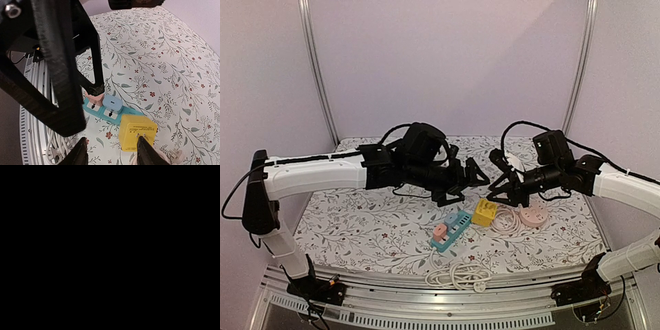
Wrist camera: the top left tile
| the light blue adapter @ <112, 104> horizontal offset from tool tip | Right by 4 mm. |
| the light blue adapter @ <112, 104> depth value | 248 mm. |
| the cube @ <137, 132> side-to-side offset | Right by 47 mm. |
